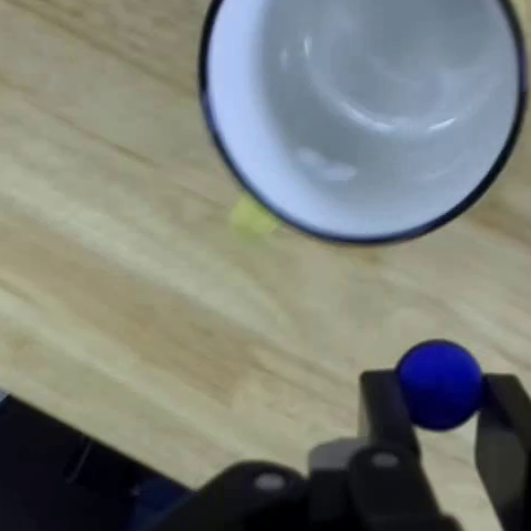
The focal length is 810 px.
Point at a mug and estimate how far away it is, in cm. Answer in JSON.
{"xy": [367, 88], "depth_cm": 31.4}
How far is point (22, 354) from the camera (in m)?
0.46
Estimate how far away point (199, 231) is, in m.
0.38
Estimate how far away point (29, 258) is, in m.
0.42
